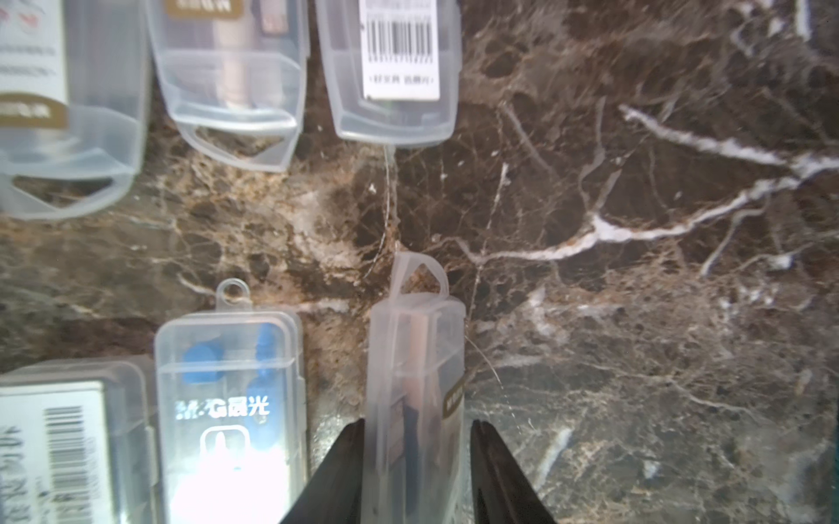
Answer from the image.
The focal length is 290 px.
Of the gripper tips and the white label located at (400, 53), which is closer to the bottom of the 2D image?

the gripper tips

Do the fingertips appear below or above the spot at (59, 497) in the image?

above

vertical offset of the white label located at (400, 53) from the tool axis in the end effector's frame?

0.103 m up

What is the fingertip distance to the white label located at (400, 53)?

0.114 m

